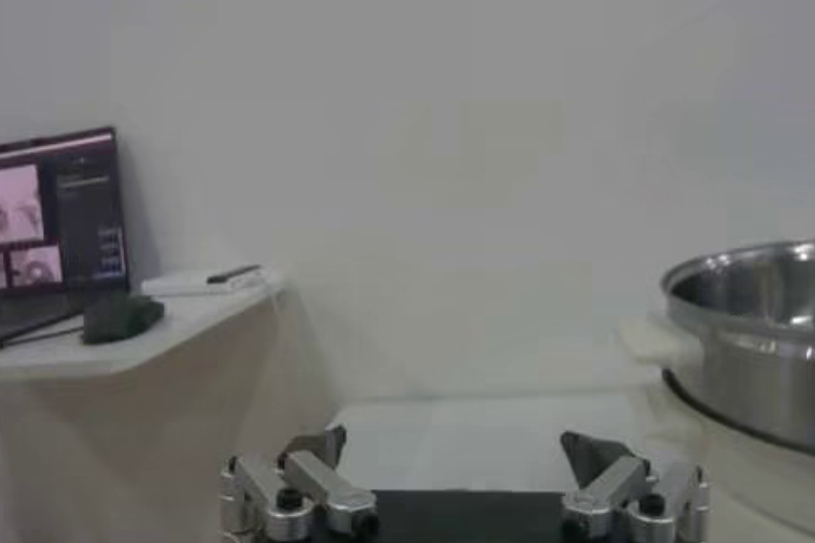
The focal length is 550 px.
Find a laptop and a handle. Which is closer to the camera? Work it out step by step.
Laptop: at (27, 193), depth ≈ 86.2 cm
Handle: at (660, 346), depth ≈ 37.8 cm
Comparison: 37.8 < 86.2
Closer: handle
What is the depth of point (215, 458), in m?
0.926
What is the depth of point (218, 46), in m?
0.773
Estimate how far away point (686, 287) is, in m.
0.463
